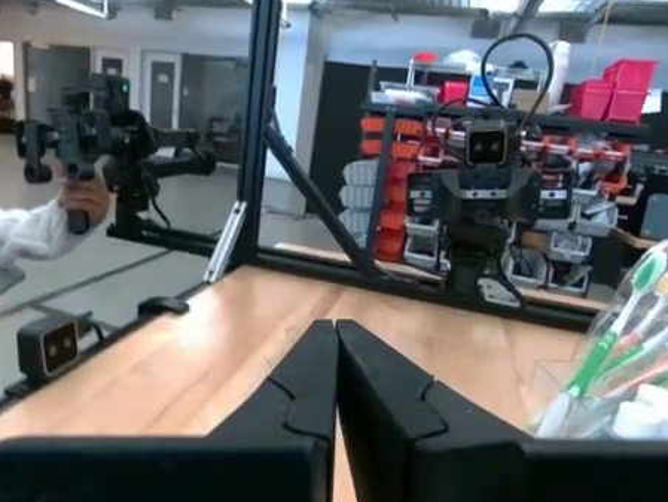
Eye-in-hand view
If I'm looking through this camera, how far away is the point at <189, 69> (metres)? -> About 4.24m.
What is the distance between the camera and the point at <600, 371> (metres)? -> About 0.37m.
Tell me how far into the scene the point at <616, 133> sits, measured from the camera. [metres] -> About 2.08m.
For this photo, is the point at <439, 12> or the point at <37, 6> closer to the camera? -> The point at <37, 6>.
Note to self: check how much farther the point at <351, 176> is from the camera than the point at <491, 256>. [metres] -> About 2.03m.
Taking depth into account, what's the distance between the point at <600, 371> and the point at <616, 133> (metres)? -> About 2.03m.
